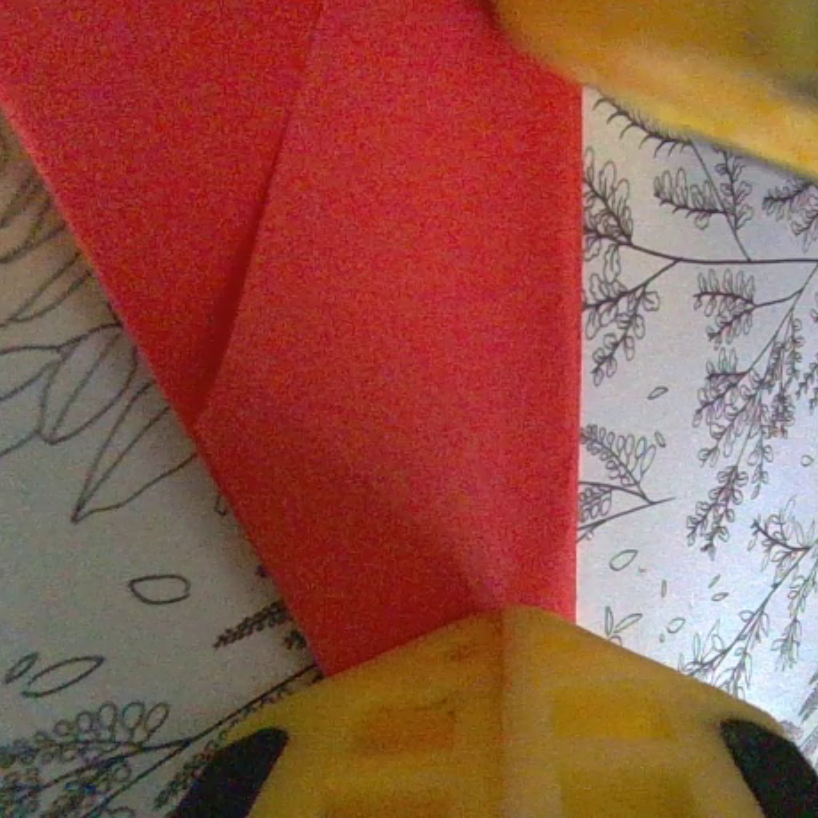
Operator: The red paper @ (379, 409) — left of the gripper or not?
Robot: yes
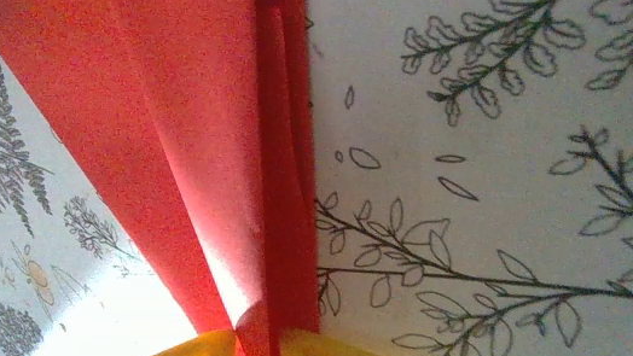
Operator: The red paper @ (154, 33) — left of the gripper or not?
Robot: yes
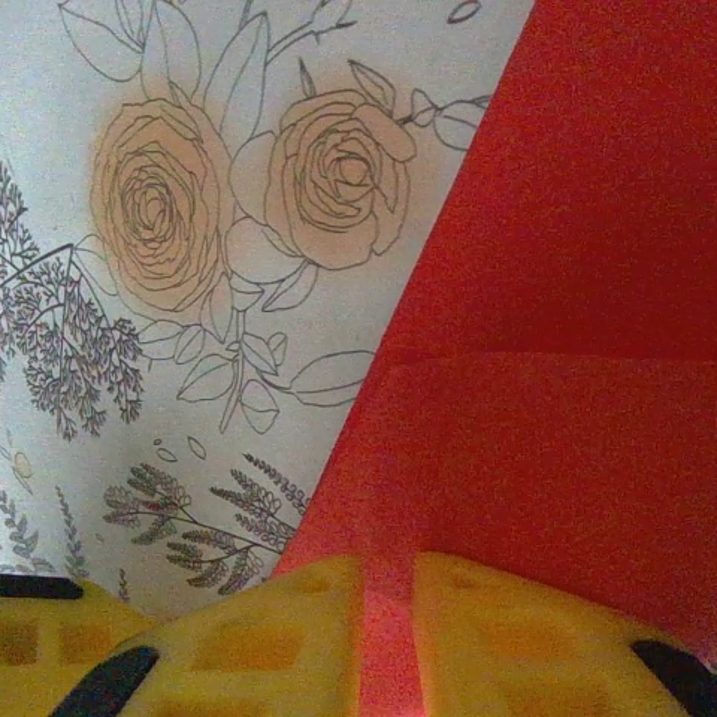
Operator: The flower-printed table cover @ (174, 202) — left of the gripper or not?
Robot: yes
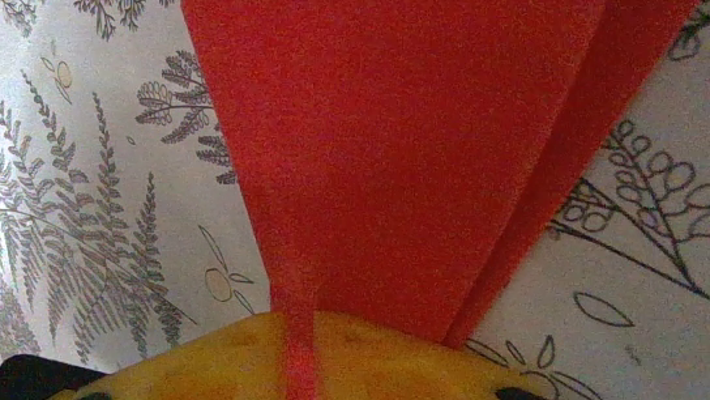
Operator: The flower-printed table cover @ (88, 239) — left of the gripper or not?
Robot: yes
